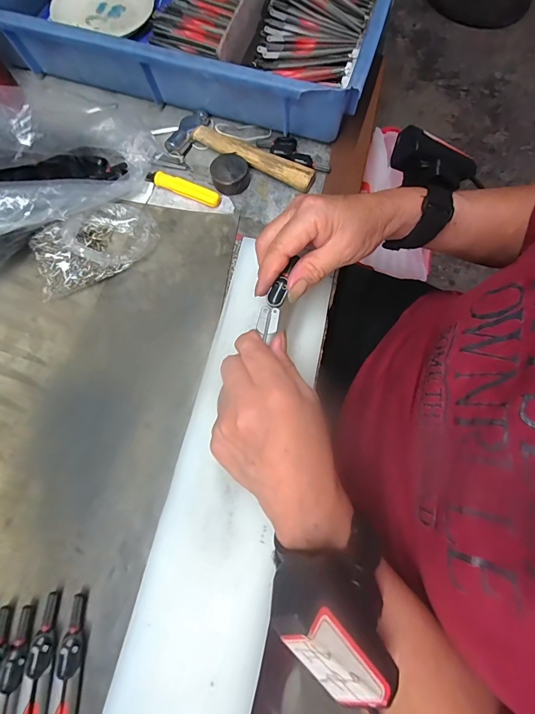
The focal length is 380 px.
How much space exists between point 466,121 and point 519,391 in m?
1.393

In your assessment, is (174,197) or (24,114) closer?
(24,114)

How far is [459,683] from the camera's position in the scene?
0.233m

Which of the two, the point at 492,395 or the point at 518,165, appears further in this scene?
the point at 518,165

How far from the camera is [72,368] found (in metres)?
0.348

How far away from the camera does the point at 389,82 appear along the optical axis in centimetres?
116.7

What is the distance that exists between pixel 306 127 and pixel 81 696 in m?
0.486

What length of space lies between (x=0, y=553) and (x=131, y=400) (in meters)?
0.133

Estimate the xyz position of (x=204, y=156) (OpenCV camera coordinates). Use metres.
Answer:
(-0.068, -0.223, 0.381)

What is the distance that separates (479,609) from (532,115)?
1.571 metres

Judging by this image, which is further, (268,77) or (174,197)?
(174,197)

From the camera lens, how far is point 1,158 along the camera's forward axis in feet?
1.077

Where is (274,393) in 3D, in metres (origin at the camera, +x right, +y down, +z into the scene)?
(0.006, 0.017, 0.231)

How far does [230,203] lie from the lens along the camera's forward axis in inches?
14.53

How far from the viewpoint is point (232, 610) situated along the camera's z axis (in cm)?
30.6

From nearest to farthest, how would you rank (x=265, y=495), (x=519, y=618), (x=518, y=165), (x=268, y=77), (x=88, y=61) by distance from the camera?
(x=519, y=618) → (x=265, y=495) → (x=268, y=77) → (x=88, y=61) → (x=518, y=165)

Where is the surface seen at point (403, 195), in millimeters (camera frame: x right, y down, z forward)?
(110, -133, 275)

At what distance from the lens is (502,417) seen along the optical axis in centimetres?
19.9

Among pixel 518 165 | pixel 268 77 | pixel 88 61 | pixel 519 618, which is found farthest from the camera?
pixel 518 165

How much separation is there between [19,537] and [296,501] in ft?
0.728

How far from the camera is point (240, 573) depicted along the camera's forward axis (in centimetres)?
31.0

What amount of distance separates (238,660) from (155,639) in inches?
2.28

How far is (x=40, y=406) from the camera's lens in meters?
0.343
